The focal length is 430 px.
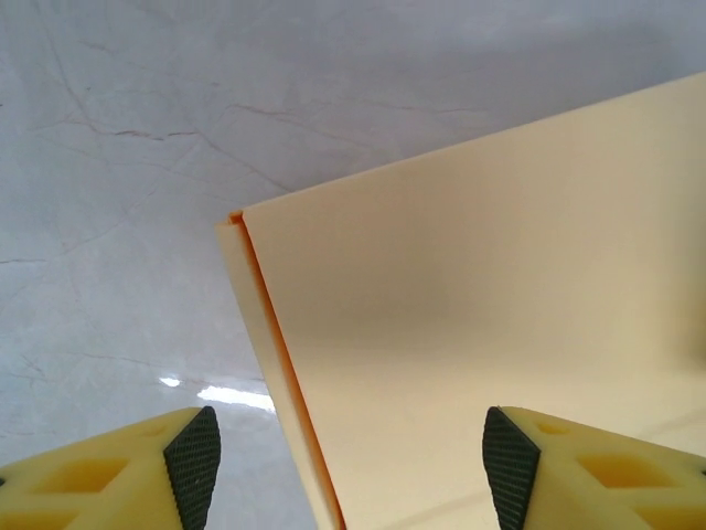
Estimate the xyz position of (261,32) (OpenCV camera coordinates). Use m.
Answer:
(-0.029, -0.080, 0.146)

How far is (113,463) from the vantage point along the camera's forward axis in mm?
69

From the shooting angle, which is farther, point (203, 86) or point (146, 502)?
point (203, 86)

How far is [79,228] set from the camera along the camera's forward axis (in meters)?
0.151

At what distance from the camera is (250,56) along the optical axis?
0.147 metres

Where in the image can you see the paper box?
[474,276]

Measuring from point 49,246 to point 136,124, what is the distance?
0.175 ft

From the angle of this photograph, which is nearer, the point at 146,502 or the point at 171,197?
the point at 146,502

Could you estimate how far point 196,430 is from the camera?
0.081 metres

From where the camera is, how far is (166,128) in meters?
0.149

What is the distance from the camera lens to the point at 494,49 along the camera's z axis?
153 mm

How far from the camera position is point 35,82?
144 mm

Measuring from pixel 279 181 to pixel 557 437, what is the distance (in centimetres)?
11.7

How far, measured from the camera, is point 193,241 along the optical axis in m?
0.155

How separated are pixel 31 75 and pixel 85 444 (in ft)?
0.435

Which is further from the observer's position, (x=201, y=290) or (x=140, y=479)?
(x=201, y=290)

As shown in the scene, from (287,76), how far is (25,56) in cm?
8.6

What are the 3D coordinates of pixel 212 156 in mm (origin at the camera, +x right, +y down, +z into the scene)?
(-47, -39, 151)
